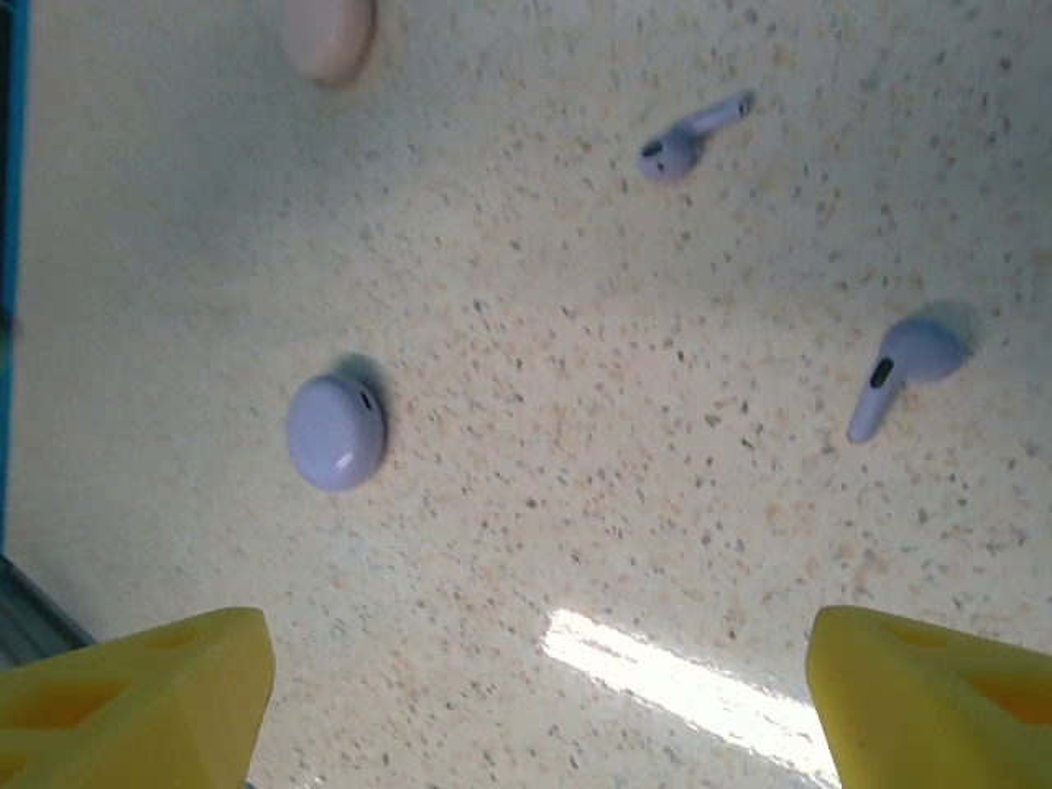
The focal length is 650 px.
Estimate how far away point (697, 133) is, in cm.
18.6
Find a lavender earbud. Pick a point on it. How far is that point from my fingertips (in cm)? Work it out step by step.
Where the fingertips would meet: at (537, 640), depth ~ 9.3 cm
Lavender earbud: at (669, 155), depth ~ 17.9 cm
Forward = object depth - fingertip depth = 17.9 - 9.3 = 8.6 cm
Right of the fingertips ~ 3.8 cm
Down from the fingertips ~ -10.3 cm
Distance = sqrt(forward**2 + right**2 + down**2) = sqrt(8.6**2 + 3.8**2 + (-10.3)**2) = 13.9 cm
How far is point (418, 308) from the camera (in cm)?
25.6
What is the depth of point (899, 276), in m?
0.16
